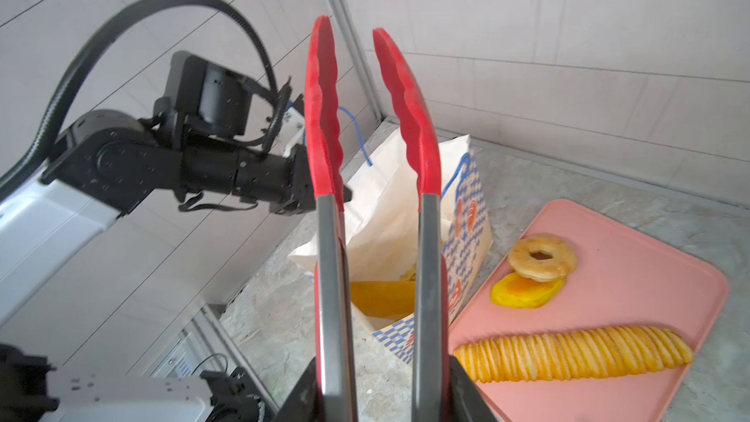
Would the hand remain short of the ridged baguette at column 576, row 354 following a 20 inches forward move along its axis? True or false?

False

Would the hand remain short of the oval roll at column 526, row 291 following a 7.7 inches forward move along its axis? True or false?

True

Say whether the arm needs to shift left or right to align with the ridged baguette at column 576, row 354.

Hmm, right.

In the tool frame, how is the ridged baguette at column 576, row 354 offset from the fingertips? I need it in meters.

It's 0.28 meters right, 0.27 meters down and 0.22 meters forward.

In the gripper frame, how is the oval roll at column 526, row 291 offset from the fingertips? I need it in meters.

The TCP reaches the oval roll at column 526, row 291 after a tool-frame translation of 0.23 meters right, 0.23 meters down and 0.30 meters forward.

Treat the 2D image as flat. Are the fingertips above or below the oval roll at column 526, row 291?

In the 2D image, the fingertips are below the oval roll at column 526, row 291.

